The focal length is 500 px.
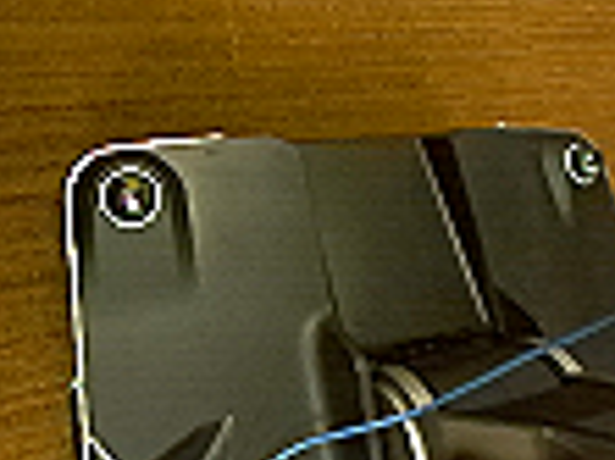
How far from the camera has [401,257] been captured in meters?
0.561

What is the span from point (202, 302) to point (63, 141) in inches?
16.65

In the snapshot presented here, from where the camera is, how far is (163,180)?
45.8cm

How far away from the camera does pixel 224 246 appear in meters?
0.467

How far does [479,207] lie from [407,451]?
0.963 ft

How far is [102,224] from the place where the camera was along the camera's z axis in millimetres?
435

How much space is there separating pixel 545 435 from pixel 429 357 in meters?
0.160

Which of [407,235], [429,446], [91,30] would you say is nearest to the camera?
[429,446]

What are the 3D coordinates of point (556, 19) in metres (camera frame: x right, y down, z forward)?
(0.499, -0.423, 1.013)

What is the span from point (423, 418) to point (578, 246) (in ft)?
1.148

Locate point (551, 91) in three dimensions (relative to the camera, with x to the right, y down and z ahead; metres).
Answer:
(0.477, -0.272, 0.992)

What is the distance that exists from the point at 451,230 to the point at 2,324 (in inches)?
23.16

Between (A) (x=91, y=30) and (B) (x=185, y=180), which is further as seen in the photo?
(A) (x=91, y=30)

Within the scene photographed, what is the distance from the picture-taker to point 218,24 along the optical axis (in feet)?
2.677

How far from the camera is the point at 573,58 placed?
101.6 centimetres

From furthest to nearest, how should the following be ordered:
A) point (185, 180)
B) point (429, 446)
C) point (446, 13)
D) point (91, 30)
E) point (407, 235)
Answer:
point (446, 13), point (91, 30), point (407, 235), point (185, 180), point (429, 446)

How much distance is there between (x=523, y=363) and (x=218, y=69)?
622 mm

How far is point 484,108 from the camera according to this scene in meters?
0.944

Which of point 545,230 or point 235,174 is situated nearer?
point 235,174

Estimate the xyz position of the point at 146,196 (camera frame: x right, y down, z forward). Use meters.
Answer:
(-0.143, -0.030, 0.445)

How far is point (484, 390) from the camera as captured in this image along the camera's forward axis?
0.400m

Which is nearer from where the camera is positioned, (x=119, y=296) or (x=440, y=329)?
(x=119, y=296)

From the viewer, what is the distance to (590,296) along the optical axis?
59.7 centimetres
